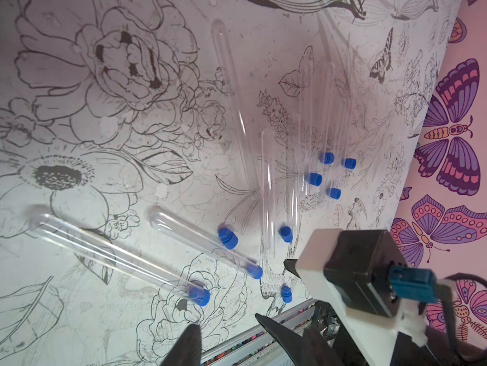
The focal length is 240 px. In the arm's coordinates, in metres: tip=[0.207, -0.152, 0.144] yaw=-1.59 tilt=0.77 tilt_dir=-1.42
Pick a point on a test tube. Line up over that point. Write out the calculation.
Test tube: pixel (54, 229)
Going straight down, the gripper lands at: (134, 227)
Offset right in the picture ≈ -0.047 m
Offset up in the picture ≈ 0.013 m
Picture right, in the arm's axes = (cos(yaw), sin(yaw)) = (cos(-1.59), sin(-1.59)) = (-0.019, -1.000)
Picture up, in the arm's axes = (-sin(yaw), cos(yaw)) = (1.000, -0.019)
Move = offset right * picture right + offset up * picture up = -0.047 * (-0.019, -1.000) + 0.013 * (1.000, -0.019) = (0.014, 0.047) m
New position = tip + move = (0.207, -0.152) + (0.014, 0.047) = (0.221, -0.105) m
Distance to move = sqrt(0.014^2 + 0.047^2) = 0.049 m
Already lined up (within 0.02 m)? 0.049 >= 0.02, so no
